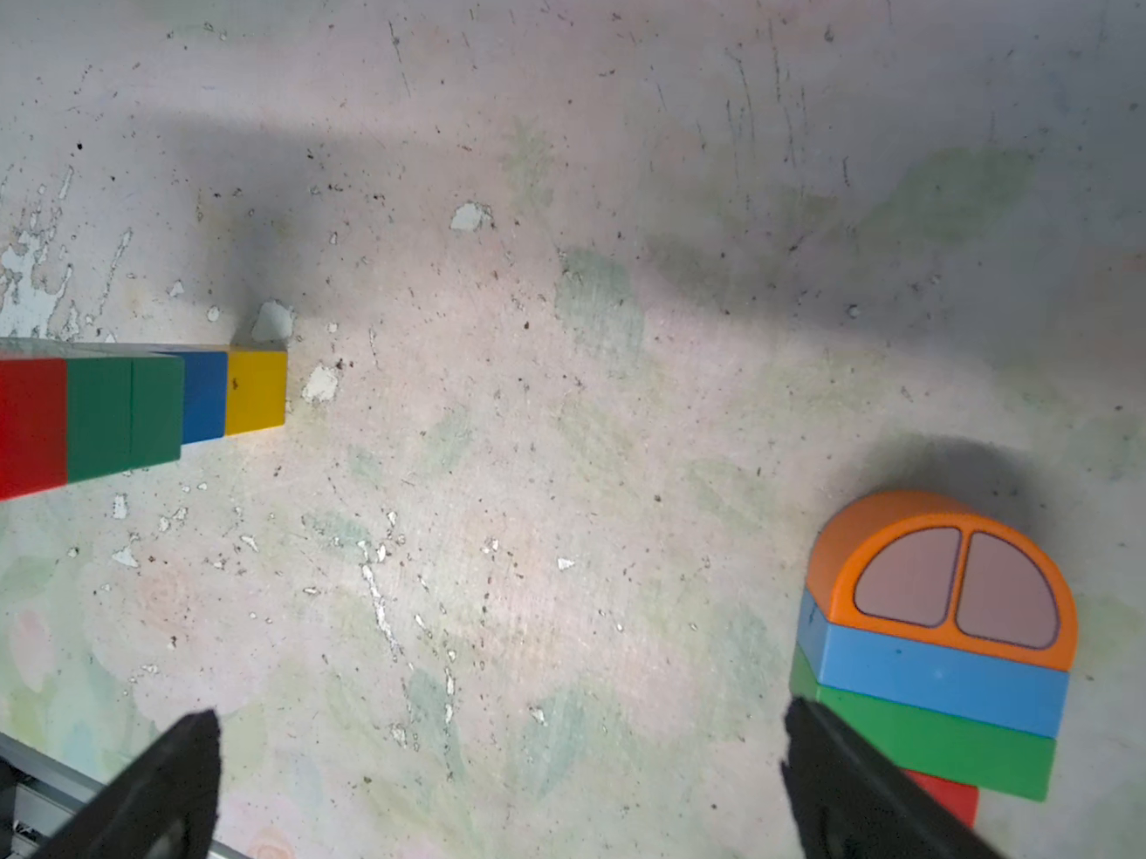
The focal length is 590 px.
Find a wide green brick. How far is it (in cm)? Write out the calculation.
Pixel: (157, 372)
Edges: (156, 464), (157, 356)
Span in pixels = sqrt((157 - 156)^2 + (464 - 356)^2) = 108 px
Physical span ≈ 3.1 cm
Depth = focal length * physical span / span in pixels = 590 * 3.1 / 108 = 16.9 cm
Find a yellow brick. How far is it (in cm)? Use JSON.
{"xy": [256, 394], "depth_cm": 24.9}
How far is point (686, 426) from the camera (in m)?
0.222
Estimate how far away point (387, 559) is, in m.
0.260
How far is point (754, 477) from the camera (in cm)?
21.7
